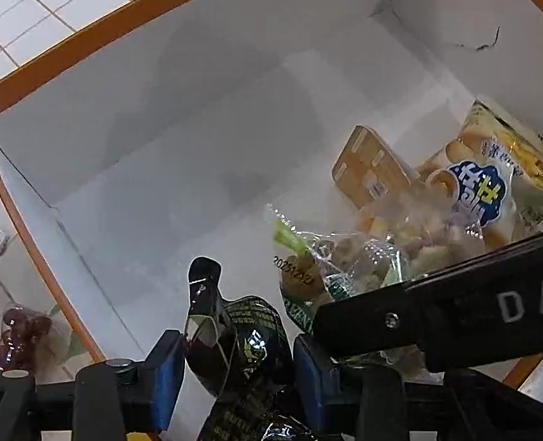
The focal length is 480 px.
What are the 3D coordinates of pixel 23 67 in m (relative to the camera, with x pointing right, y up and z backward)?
(-0.096, 0.060, -0.160)

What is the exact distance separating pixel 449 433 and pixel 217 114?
9.41 inches

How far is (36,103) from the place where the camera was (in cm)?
17.8

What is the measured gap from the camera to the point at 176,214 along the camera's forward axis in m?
0.263

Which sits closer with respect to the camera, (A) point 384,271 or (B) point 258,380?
(B) point 258,380

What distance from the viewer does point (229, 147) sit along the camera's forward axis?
0.280 metres

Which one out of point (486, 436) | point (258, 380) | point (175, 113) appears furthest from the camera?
point (175, 113)

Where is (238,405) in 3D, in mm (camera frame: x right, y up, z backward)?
(-9, -52, -126)

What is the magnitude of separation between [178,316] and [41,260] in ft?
0.382

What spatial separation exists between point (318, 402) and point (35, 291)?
201 millimetres

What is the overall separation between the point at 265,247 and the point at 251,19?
0.125 meters

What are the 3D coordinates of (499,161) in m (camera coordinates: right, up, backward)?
(0.120, 0.032, -0.228)

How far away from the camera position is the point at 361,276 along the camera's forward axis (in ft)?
0.542

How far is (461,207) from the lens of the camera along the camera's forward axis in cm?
22.6

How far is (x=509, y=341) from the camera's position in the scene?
0.086 metres

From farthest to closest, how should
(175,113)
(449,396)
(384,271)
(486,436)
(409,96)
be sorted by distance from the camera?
(409,96) > (175,113) > (384,271) > (449,396) > (486,436)

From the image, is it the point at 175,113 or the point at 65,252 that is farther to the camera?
the point at 175,113

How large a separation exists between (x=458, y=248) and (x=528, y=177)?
6.4 cm

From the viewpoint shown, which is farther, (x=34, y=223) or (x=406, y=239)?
(x=406, y=239)

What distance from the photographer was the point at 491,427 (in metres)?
0.071

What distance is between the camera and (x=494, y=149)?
232 millimetres

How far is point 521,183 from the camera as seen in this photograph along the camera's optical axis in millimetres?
226

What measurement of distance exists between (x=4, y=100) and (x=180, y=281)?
132mm
